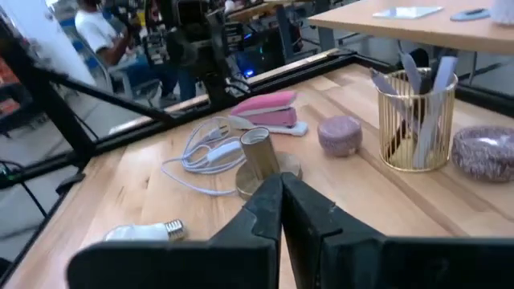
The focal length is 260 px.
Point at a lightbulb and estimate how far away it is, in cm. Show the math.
Pixel: (148, 231)
Opposite edges: (103, 238), (186, 228)
Span in pixels = √((186 − 103)² + (238 − 228)²) = 84 px
Physical span ≈ 9.2 cm
Distance from the camera = focal length × physical span / span in pixels = 260 × 9.2 / 84 = 28.5 cm
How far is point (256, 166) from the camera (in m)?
0.350
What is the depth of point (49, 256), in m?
0.364
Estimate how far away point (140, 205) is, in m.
0.407
